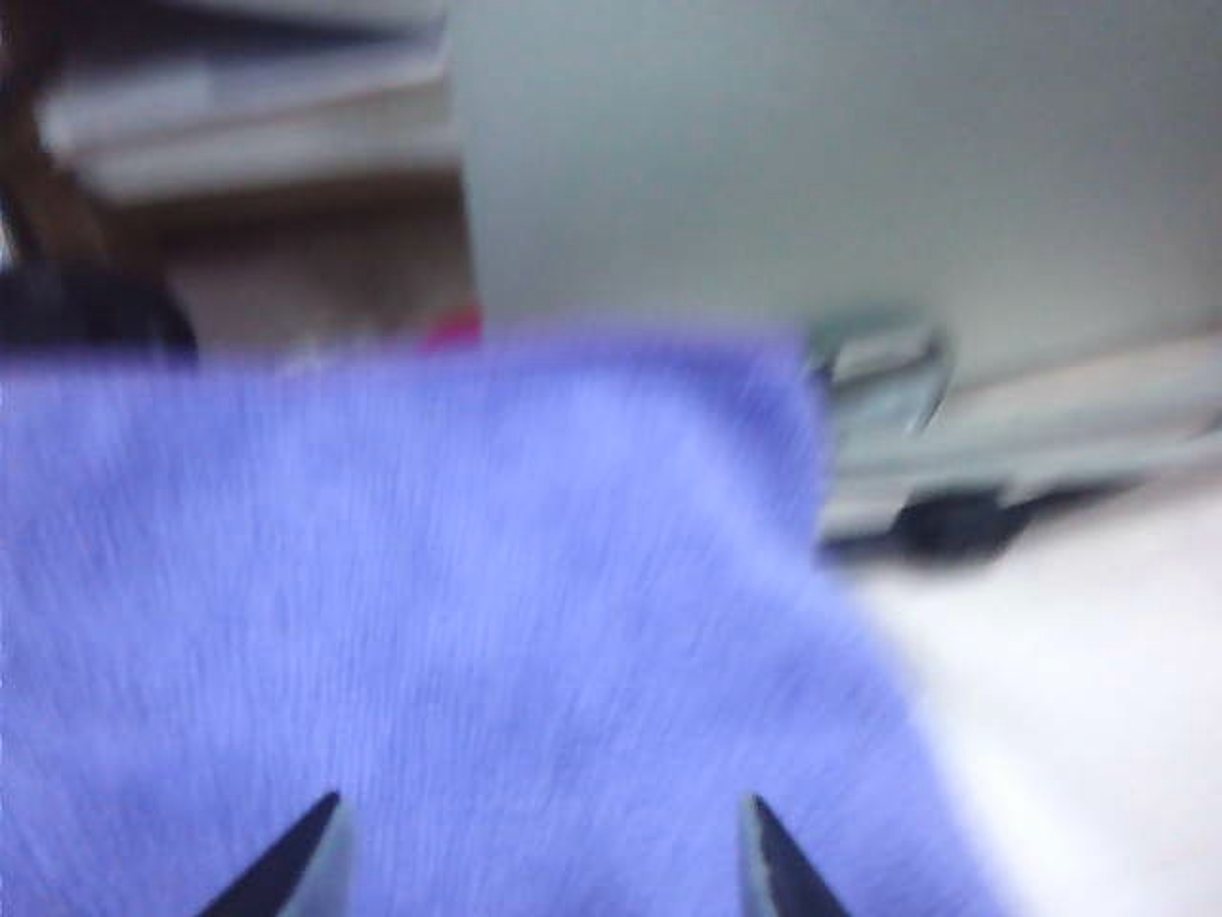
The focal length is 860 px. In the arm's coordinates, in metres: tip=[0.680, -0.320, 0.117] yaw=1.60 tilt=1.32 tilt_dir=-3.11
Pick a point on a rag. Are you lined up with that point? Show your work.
Rag: pixel (440, 612)
Spot straight below the gripper: (555, 902)
Error right in the image ≈ -0.019 m
Error up in the image ≈ 0.036 m
Image right, in the arm's axes = (cos(yaw), sin(yaw)) = (cos(1.60), sin(1.60)) = (-0.029, 1.000)
Image up, in the arm's axes = (-sin(yaw), cos(yaw)) = (-1.000, -0.029)
Move = error right * image right + error up * image up = -0.019 * (-0.029, 1.000) + 0.036 * (-1.000, -0.029) = (-0.035, -0.020) m
New position = tip + move = (0.680, -0.320) + (-0.035, -0.020) = (0.645, -0.340) m
Length of the move = sqrt((-0.035)^2 + (-0.020)^2) = 0.040 m
Lined up (within 0.02 m)? 0.040 >= 0.02, so no
